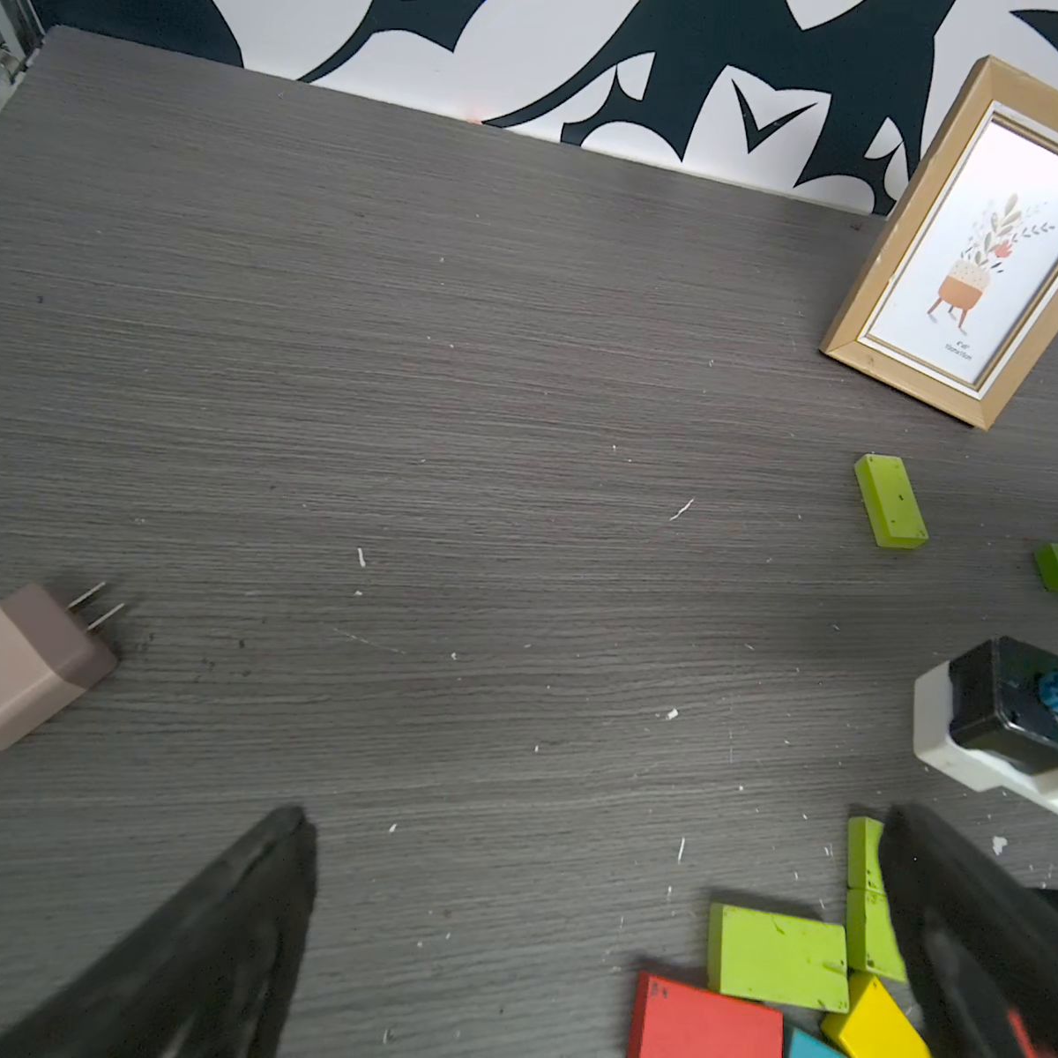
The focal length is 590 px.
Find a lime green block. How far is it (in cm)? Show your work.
Location: (775, 957)
Opposite edges: (709, 947), (846, 971)
Span in pixels = sqrt((846 - 709)**2 + (971 - 947)**2) = 139 px
Real span ~ 6.1 cm
Distance = focal length * real span / span in pixels = 590 * 6.1 / 139 = 25.9 cm
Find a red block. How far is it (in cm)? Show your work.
Location: (687, 1023)
Opposite edges: (633, 1015), (781, 1015)
Span in pixels = 781 - 633 = 148 px
Real span ~ 6.1 cm
Distance = focal length * real span / span in pixels = 590 * 6.1 / 148 = 24.3 cm
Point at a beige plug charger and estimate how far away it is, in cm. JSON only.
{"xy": [22, 659], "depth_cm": 22.3}
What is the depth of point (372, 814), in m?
0.250
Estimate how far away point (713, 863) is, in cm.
27.4
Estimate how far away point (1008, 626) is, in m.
0.385
